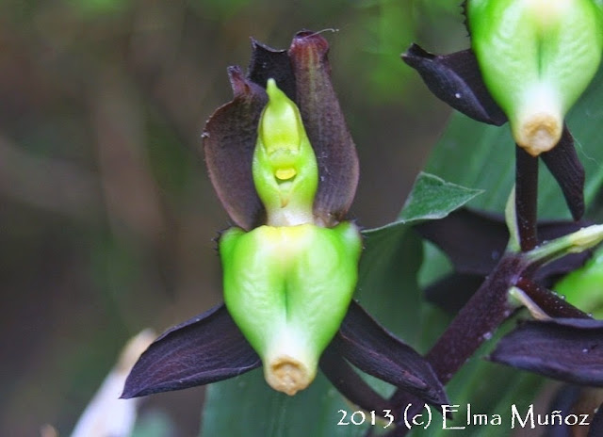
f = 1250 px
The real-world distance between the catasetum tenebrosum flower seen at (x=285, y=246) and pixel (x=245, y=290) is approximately 0.3 inches.
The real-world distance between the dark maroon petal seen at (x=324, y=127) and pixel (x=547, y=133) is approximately 1.2 inches.
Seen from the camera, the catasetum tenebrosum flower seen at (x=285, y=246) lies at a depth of 6.3 inches.
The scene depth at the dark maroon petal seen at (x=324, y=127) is 6.8 inches.
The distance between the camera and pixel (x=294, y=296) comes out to 6.2 inches.
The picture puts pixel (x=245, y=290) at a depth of 6.3 inches.
